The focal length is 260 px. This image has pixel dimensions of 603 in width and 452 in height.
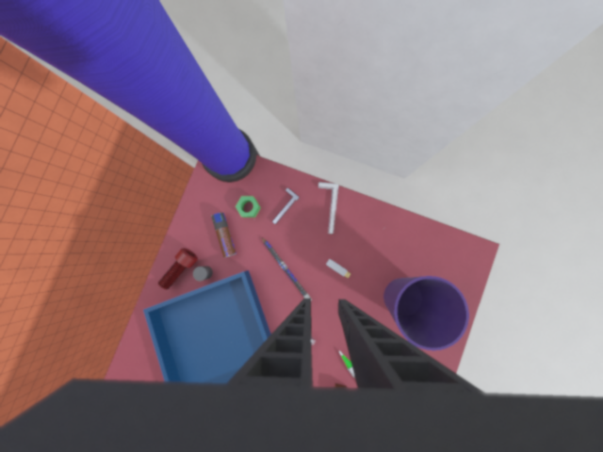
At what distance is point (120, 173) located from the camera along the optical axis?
26.22 inches

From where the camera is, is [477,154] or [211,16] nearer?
[477,154]

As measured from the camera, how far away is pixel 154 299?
0.42 metres

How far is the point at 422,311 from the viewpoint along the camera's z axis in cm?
38.0

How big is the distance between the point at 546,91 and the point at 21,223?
1950 mm

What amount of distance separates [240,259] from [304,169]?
0.89m

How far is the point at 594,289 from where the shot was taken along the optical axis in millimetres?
1120

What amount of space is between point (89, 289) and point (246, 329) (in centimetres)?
58.9

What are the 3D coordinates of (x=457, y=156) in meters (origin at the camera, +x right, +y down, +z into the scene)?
(0.734, -0.326, 1.203)

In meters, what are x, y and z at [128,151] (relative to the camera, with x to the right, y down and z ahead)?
(-0.450, -0.195, 0.665)

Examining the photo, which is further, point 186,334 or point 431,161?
point 431,161

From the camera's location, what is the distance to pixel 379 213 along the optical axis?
411mm

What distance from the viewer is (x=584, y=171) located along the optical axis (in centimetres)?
116.8

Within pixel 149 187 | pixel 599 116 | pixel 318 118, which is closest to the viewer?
pixel 149 187

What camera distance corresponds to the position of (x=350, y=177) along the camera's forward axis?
48.04 inches

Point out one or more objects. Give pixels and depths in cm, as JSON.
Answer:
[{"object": "nut", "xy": [242, 203], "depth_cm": 41.3}, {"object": "plug", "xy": [338, 268], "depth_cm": 40.1}, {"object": "battery", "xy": [223, 234], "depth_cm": 40.0}, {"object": "pen", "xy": [285, 268], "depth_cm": 40.2}, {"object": "cylinder", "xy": [203, 273], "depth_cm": 39.3}, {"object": "hex key", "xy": [333, 203], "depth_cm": 40.8}]

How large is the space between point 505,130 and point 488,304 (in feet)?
2.67

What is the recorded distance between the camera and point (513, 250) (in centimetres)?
115.2
